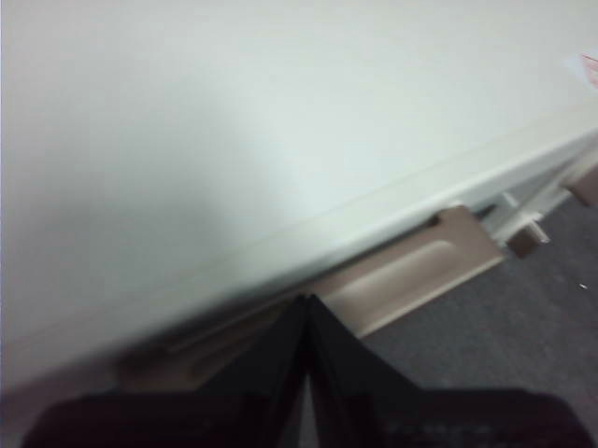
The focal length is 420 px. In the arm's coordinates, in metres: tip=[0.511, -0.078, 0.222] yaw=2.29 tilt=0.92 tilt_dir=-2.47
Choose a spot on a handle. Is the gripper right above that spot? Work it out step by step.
Handle: pixel (411, 271)
Spot straight below the gripper: (309, 326)
Offset right in the picture ≈ 0.036 m
Offset up in the picture ≈ 0.024 m
Picture right, in the arm's axes = (cos(yaw), sin(yaw)) = (cos(2.29), sin(2.29)) = (-0.659, 0.752)
Picture up, in the arm's axes = (-sin(yaw), cos(yaw)) = (-0.752, -0.659)
Move = offset right × picture right + offset up × picture up = 0.036 × (-0.659, 0.752) + 0.024 × (-0.752, -0.659) = (-0.042, 0.011) m
Goal = tip + move = (0.511, -0.078) + (-0.042, 0.011) = (0.469, -0.067) m
Distance to move = √((-0.042)² + 0.011²) = 0.043 m
Lined up (within 0.02 m)? 0.043 ≥ 0.02, so no
